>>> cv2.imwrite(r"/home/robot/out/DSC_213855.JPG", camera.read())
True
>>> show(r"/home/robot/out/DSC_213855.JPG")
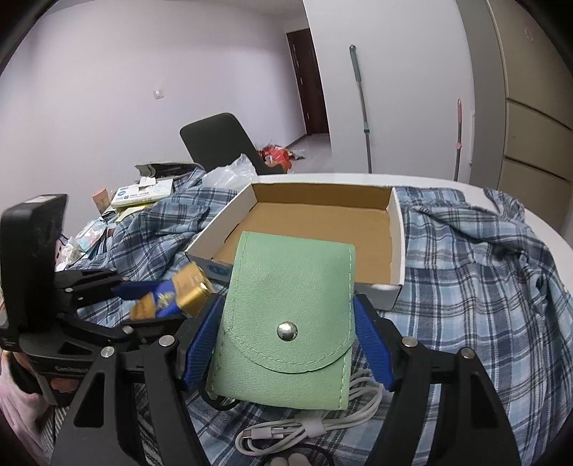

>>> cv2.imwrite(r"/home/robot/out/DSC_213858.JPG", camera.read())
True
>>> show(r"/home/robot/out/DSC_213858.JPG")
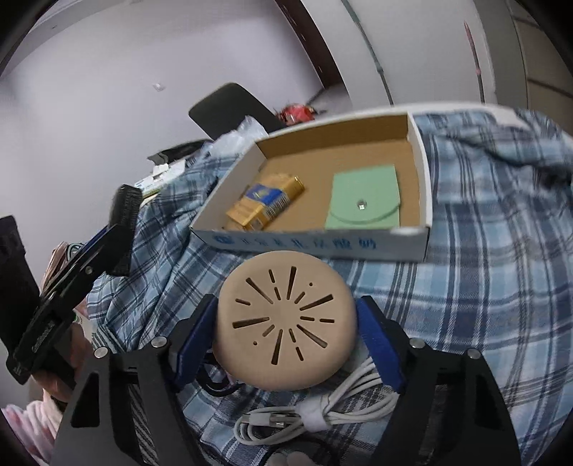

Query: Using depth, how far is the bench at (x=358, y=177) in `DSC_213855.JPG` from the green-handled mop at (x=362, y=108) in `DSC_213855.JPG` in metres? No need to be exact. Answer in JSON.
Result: {"result_m": 0.96}
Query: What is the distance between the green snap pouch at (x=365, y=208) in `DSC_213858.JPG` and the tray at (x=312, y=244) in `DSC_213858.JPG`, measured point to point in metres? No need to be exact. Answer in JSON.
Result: {"result_m": 0.06}
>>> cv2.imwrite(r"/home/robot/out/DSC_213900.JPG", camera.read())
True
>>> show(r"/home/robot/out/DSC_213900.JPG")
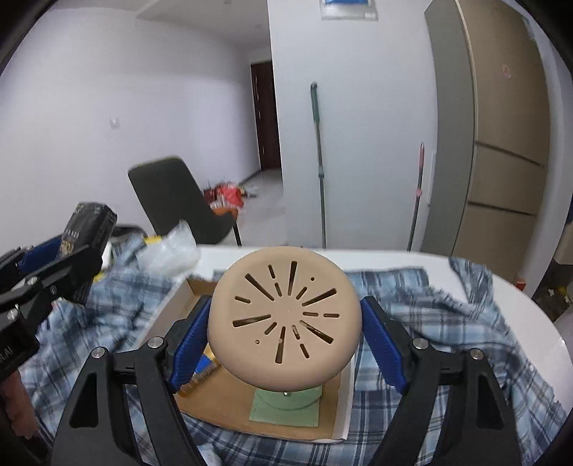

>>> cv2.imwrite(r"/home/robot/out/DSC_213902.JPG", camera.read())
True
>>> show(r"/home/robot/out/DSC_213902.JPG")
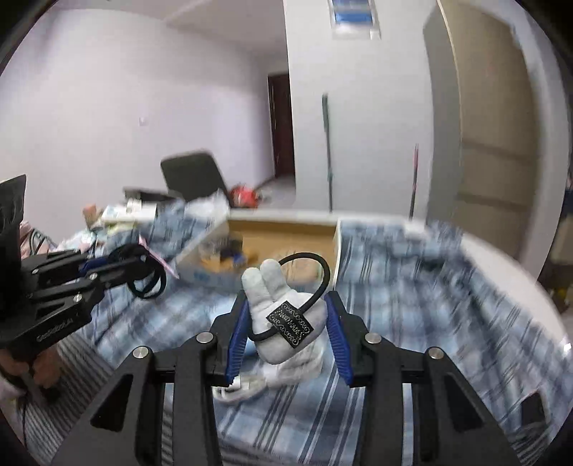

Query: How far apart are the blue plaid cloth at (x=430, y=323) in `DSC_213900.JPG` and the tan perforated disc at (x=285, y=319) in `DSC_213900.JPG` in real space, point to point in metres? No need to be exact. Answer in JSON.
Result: {"result_m": 0.24}
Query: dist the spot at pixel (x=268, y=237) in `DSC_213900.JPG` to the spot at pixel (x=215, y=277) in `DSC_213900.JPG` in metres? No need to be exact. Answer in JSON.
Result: {"result_m": 1.65}
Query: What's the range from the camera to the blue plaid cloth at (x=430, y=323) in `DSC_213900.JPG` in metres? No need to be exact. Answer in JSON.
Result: {"result_m": 0.23}
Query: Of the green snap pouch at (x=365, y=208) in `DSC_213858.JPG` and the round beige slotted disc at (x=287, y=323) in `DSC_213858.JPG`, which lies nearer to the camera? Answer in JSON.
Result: {"result": "round beige slotted disc"}
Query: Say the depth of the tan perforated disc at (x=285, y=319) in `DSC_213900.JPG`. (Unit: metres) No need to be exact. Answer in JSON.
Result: {"result_m": 0.10}
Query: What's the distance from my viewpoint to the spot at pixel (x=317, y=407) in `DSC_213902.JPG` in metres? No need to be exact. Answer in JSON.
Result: {"result_m": 0.16}
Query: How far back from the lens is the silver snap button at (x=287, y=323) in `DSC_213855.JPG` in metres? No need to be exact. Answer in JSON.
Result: {"result_m": 0.10}
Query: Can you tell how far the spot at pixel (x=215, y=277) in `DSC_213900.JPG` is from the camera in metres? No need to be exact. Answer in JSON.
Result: {"result_m": 0.37}
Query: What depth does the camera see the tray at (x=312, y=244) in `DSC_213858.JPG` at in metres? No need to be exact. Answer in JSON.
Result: {"result_m": 0.17}
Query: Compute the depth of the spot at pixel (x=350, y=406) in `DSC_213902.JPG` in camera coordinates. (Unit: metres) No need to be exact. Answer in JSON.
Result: {"result_m": 0.15}
